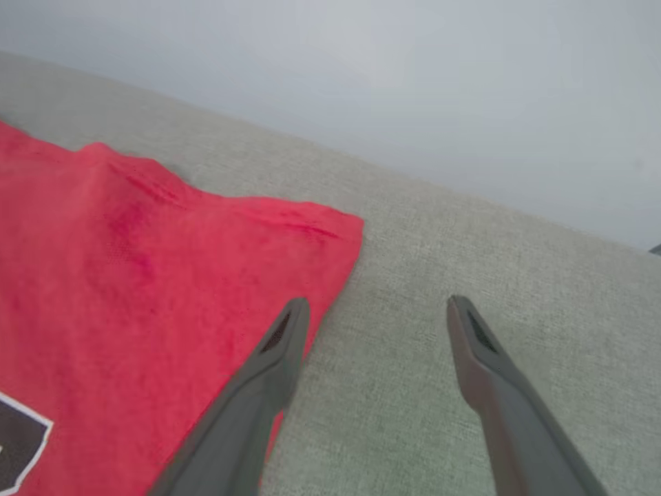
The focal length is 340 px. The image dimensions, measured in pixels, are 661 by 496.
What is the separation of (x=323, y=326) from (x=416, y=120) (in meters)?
0.27

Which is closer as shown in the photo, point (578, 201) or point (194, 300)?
point (194, 300)

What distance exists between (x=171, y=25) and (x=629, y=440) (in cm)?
51.7

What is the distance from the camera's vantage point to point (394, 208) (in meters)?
0.23

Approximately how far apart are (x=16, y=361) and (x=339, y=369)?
0.537 feet

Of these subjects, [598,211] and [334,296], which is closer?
[334,296]

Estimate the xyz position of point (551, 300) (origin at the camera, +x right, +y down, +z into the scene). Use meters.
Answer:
(0.135, 0.033, 0.194)

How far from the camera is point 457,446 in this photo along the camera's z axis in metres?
0.16

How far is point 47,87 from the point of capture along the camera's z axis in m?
0.30

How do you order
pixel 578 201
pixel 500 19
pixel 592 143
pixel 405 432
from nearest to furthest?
pixel 405 432 → pixel 500 19 → pixel 592 143 → pixel 578 201

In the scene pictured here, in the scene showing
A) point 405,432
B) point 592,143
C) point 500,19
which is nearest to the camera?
point 405,432

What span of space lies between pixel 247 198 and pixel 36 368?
0.457 feet

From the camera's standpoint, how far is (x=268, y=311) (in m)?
0.19

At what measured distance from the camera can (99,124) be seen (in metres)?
0.27

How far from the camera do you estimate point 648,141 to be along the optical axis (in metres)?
0.27

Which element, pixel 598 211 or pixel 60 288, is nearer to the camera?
pixel 60 288

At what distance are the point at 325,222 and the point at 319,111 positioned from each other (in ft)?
0.78

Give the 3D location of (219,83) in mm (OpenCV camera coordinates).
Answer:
(-132, -198, 423)

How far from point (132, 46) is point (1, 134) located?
231 mm

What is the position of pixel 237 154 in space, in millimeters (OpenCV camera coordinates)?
(-66, -67, 255)

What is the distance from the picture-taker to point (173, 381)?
17.6 cm

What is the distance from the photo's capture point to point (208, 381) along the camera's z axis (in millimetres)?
175

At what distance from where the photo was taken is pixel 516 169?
36.1 centimetres
